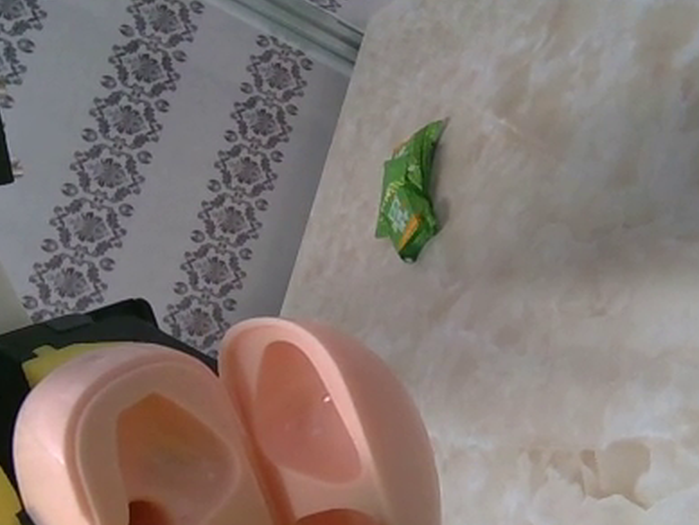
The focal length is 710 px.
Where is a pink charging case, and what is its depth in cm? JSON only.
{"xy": [182, 488], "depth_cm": 8.8}
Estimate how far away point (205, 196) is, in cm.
77.7
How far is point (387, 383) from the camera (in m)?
0.089
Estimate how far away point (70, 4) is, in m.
0.706
